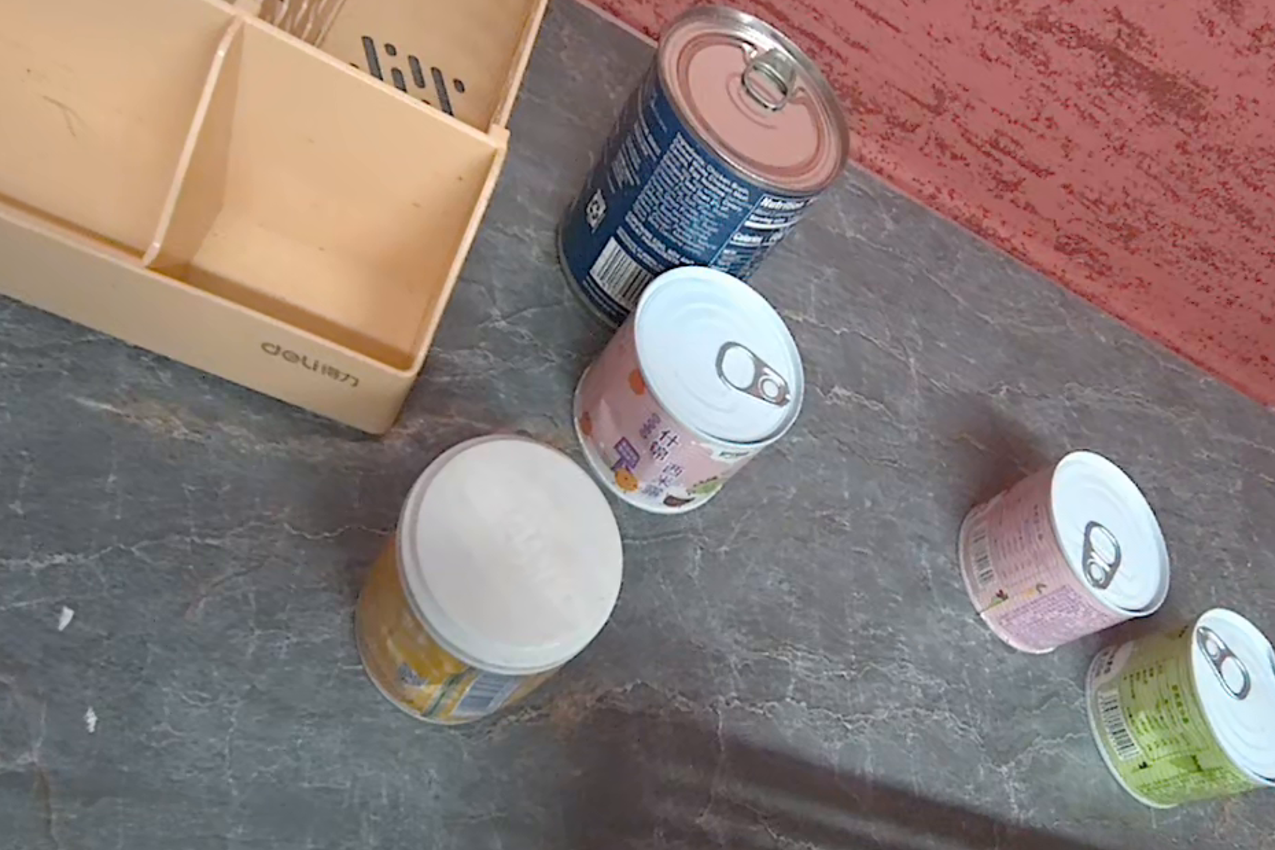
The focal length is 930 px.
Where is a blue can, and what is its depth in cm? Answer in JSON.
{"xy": [725, 150], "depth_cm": 34.0}
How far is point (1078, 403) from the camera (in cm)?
57.4
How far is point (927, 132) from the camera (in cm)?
58.7
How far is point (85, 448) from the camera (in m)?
0.291
